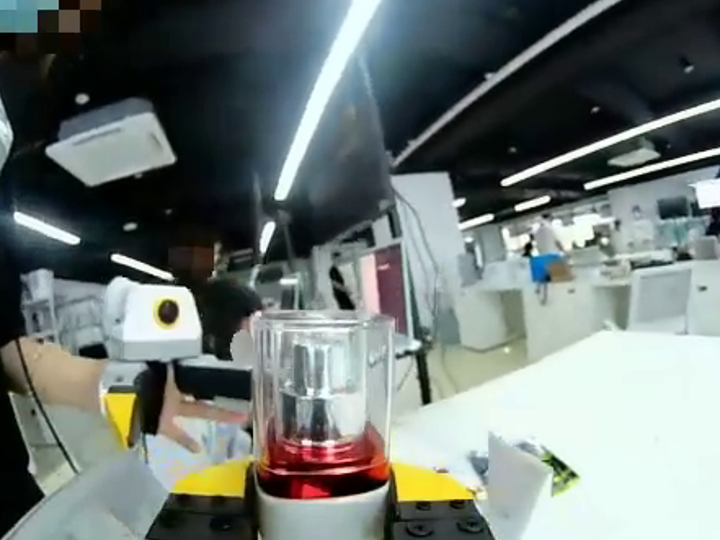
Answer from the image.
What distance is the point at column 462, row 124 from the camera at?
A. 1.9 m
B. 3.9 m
B.
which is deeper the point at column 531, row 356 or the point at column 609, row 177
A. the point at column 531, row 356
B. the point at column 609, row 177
B.
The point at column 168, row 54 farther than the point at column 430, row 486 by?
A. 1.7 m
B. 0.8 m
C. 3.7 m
A.
